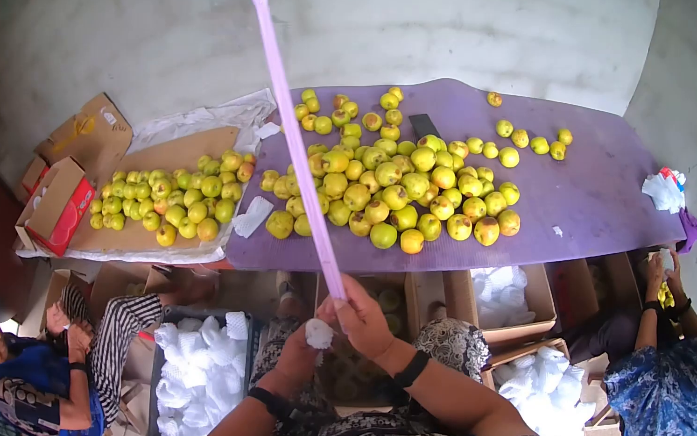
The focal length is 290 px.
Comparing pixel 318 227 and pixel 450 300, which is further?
pixel 450 300

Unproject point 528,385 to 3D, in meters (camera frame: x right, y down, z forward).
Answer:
(0.450, 0.412, 0.519)

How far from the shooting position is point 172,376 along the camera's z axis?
0.623m

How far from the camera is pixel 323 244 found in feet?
1.208

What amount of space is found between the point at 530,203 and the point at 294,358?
28.60 inches

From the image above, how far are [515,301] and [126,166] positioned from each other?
1689 millimetres

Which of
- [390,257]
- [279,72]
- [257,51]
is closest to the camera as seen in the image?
[279,72]

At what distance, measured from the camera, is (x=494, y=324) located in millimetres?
789

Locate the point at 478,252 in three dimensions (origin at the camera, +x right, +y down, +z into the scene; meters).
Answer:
(0.310, 0.082, 0.633)

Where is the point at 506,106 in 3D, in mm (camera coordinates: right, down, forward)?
(671, -477, 1019)

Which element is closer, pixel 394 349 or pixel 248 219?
pixel 394 349

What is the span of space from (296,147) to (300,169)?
26 millimetres

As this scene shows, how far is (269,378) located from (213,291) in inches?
30.41

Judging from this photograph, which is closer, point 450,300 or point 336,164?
point 336,164

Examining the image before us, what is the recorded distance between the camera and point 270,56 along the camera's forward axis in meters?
0.285

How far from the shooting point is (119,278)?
0.959 meters

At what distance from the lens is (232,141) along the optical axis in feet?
3.405

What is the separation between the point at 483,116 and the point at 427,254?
2.197ft

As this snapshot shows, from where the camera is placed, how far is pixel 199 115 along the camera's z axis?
1102mm

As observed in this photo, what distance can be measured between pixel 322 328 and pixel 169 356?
550mm

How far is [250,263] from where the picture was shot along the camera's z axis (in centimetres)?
68.3

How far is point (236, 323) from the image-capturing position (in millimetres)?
693

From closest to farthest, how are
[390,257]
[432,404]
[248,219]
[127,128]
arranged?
[432,404], [390,257], [248,219], [127,128]
